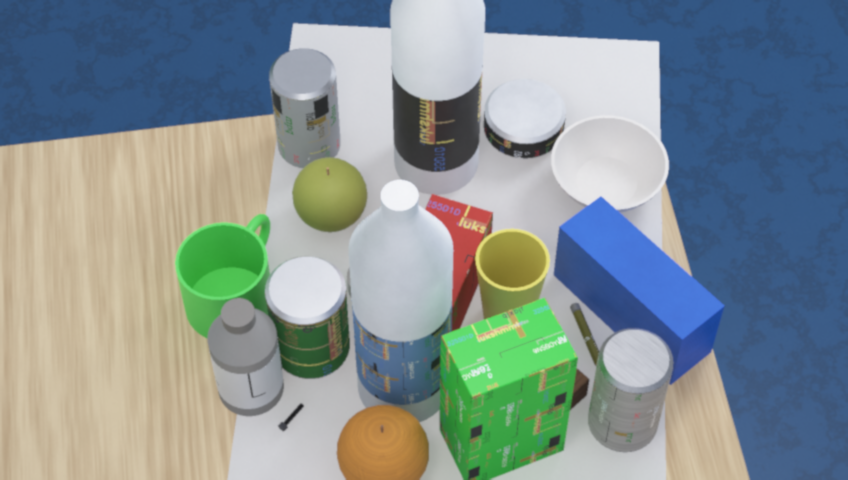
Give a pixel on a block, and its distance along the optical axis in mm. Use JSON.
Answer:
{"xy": [635, 284], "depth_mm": 1550}

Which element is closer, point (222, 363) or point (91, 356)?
point (222, 363)

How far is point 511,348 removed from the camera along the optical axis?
1.41 meters

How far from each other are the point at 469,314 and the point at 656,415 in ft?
0.74

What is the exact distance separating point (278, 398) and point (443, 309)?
230 mm

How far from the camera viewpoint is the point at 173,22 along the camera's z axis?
3017 mm

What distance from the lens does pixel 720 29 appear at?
3.01 m

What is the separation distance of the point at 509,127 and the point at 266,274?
1.028 feet

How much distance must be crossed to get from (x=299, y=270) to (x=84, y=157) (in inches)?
13.34

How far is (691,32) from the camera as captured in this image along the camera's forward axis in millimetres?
3004

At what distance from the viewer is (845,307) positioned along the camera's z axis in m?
2.68

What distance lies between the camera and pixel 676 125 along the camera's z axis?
2886 millimetres

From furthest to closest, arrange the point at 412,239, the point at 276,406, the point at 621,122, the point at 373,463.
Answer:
the point at 621,122 > the point at 276,406 > the point at 373,463 > the point at 412,239

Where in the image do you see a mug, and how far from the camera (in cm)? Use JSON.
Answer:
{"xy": [222, 269], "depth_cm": 165.7}

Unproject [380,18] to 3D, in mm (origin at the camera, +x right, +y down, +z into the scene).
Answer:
(-79, -402, 3022)

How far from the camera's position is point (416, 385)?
150.5cm

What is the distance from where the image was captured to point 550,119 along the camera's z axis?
1723 mm

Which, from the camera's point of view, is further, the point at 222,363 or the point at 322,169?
the point at 322,169

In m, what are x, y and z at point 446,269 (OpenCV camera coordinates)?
(0.019, 0.025, 1.384)
